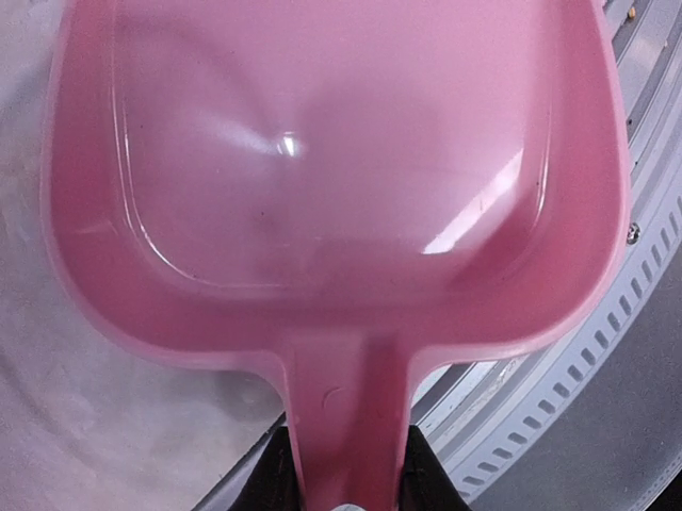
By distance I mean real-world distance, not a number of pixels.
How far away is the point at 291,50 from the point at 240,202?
0.139 feet

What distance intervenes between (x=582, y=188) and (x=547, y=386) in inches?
4.49

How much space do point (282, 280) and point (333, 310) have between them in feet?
0.051

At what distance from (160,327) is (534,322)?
0.265 feet

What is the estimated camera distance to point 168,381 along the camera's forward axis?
0.382ft

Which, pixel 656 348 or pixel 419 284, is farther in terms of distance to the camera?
pixel 656 348

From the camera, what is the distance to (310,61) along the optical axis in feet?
0.291

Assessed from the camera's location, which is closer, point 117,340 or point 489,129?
point 117,340

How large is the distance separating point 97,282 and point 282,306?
46mm

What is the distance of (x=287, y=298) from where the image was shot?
9.5 centimetres

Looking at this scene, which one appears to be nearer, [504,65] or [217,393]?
[504,65]

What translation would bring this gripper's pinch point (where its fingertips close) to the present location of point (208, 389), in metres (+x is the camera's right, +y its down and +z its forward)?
(-0.048, -0.004, 0.026)

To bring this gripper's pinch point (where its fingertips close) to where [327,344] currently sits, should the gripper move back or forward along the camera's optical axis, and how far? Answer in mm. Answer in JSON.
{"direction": "back", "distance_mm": 24}

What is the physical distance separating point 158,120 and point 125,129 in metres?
0.010

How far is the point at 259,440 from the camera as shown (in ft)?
0.430

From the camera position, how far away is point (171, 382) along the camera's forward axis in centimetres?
11.7

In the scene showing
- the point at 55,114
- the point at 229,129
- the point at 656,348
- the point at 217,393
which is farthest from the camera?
the point at 656,348

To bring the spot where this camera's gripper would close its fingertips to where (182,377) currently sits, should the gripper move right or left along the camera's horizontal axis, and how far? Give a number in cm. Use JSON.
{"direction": "left", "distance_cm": 5.6}

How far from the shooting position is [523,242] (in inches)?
3.75

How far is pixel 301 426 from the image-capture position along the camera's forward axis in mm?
67

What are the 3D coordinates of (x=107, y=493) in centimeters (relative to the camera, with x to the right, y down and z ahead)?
(-11.0, 11.1, 12.7)

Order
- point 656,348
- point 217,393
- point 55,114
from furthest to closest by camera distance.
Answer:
point 656,348, point 217,393, point 55,114

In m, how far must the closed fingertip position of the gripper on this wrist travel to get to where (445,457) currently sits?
0.087

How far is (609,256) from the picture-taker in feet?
0.231

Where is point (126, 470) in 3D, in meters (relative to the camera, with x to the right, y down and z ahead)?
(-0.092, 0.092, 0.125)

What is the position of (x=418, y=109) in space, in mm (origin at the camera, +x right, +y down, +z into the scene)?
(20, -39, 92)

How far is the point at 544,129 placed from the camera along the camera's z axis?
0.092 metres
